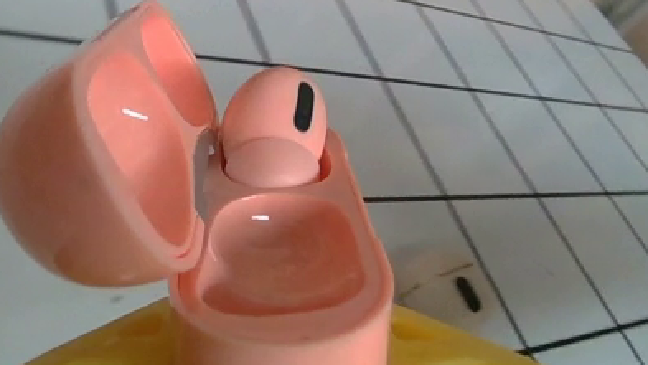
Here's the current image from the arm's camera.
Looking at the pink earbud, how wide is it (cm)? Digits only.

1.5

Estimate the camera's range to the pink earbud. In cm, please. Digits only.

8.4

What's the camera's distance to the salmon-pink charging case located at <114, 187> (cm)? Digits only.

5.1

